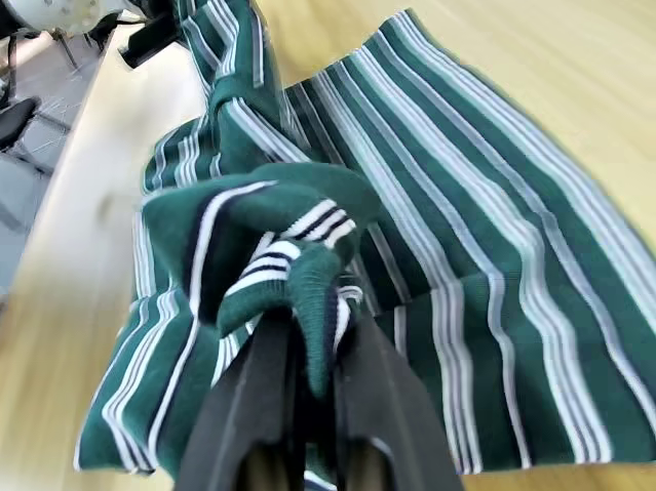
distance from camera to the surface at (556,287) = 138mm
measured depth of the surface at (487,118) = 199mm
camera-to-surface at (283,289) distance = 72mm
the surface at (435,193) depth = 182mm
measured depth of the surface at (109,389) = 158mm
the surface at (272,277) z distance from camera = 73mm
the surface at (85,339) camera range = 221mm
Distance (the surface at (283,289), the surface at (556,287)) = 131mm
